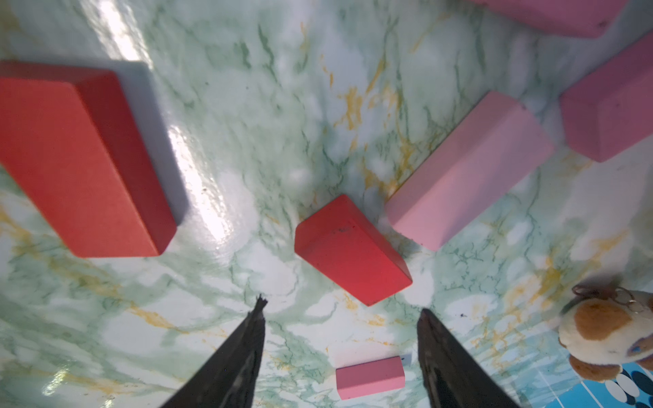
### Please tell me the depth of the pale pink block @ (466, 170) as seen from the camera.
Approximately 8.3 centimetres.

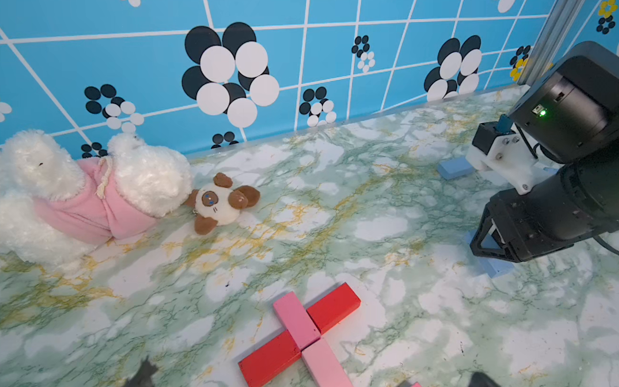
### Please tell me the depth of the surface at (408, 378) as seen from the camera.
Approximately 33.8 centimetres.

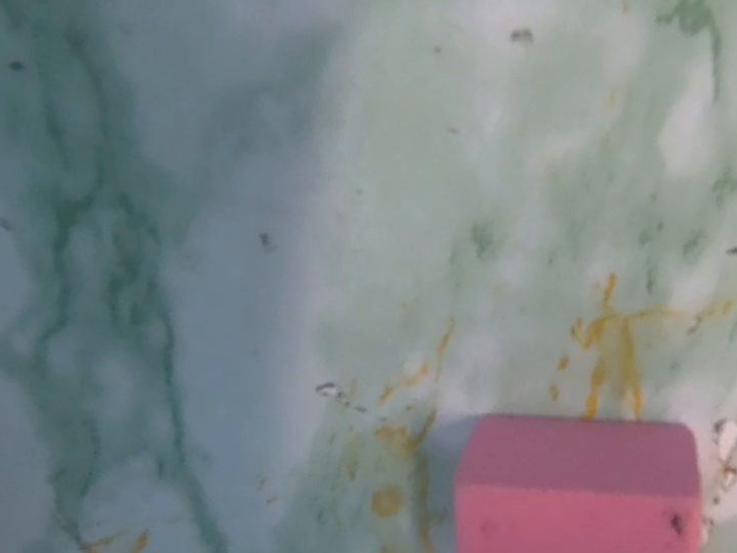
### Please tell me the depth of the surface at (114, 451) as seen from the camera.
Approximately 11.2 centimetres.

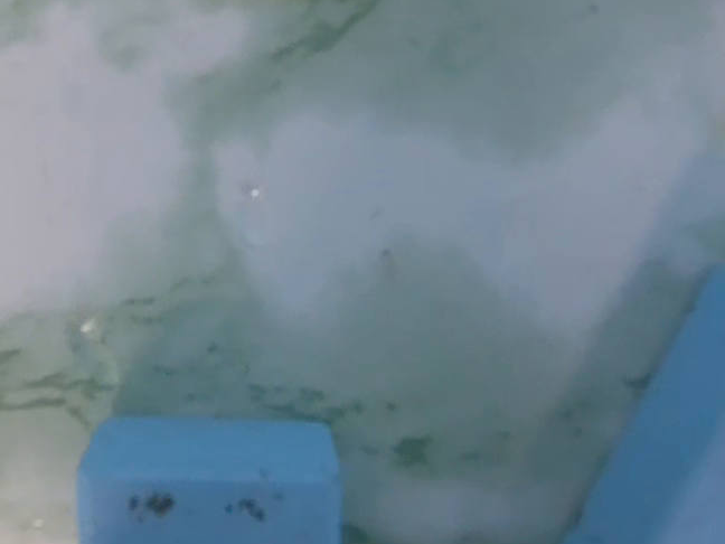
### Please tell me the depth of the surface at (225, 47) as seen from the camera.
Approximately 8.6 centimetres.

